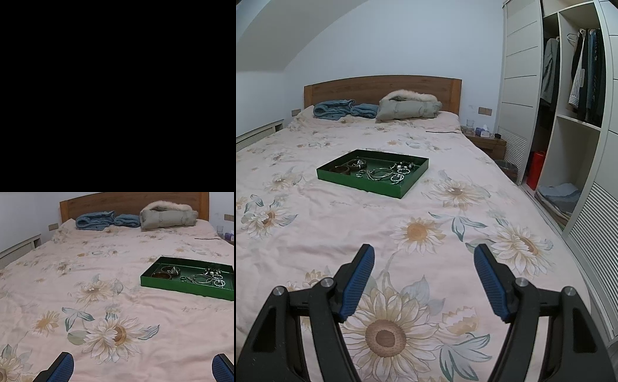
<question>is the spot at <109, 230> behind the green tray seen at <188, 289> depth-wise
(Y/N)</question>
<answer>Y</answer>
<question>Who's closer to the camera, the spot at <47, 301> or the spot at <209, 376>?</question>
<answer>The spot at <209, 376></answer>
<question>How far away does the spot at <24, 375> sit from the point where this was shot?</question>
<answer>Roughly 25.0 cm</answer>
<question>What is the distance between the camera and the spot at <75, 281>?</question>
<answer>Roughly 61.4 cm</answer>
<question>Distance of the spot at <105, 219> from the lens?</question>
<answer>Roughly 161.7 cm</answer>
